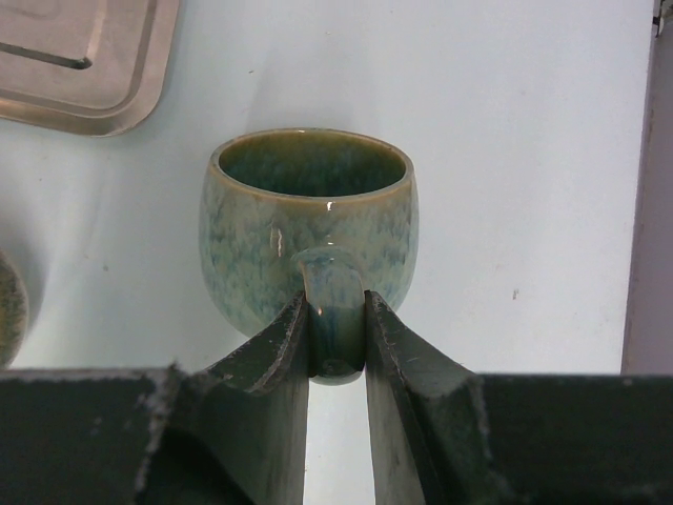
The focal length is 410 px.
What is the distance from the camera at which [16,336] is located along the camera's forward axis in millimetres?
189

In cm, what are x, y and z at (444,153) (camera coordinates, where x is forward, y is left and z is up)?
(29.6, -7.4, 7.4)

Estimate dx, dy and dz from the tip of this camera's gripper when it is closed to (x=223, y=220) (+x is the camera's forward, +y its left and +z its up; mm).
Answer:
(16, 46, 31)

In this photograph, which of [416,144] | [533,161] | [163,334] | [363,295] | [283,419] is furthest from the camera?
[533,161]

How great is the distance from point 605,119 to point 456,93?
0.138 m

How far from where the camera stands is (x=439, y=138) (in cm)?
29.6

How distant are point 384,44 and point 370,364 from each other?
0.247m

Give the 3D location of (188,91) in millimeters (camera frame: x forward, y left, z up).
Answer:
(254, 95, 102)

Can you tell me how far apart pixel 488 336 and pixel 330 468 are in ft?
0.459

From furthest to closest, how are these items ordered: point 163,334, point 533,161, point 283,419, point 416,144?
point 533,161 > point 416,144 > point 163,334 > point 283,419

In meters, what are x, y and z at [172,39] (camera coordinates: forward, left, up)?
(0.248, 0.103, 0.132)

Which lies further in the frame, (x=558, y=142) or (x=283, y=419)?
(x=558, y=142)

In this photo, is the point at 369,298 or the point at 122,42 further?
the point at 122,42

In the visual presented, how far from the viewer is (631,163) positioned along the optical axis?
0.341 m

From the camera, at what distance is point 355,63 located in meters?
0.284

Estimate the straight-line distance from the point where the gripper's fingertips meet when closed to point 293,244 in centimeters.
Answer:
2.7

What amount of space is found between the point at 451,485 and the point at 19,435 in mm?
44

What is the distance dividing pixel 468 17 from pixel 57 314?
344 millimetres

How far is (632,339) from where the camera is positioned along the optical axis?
12.99 inches

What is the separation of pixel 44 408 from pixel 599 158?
0.391 metres

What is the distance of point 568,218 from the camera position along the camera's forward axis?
31.9 centimetres

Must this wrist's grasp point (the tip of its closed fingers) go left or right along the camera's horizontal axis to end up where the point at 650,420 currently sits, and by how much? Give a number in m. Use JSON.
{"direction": "right", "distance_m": 0.025}

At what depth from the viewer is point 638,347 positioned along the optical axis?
1.085ft

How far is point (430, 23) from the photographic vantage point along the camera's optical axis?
30.2 cm

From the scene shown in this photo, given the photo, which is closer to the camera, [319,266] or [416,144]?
[319,266]

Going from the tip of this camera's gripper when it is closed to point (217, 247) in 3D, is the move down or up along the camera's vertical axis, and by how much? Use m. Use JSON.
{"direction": "up", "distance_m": 0.020}

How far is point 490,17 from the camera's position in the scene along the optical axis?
0.317 meters
